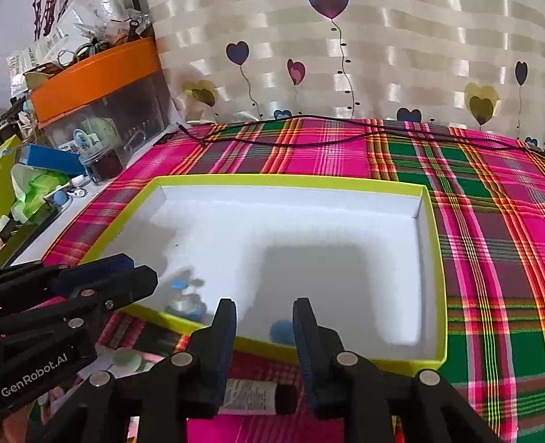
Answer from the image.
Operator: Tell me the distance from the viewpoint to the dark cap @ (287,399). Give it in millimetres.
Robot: 122 millimetres
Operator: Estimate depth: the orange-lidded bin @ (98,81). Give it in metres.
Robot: 0.348 metres
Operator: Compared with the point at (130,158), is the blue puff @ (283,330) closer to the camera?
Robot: Yes
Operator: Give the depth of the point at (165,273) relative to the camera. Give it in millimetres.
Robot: 224 millimetres
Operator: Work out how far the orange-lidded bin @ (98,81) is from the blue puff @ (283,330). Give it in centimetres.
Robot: 46.2 centimetres
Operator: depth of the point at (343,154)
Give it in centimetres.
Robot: 33.8 centimetres
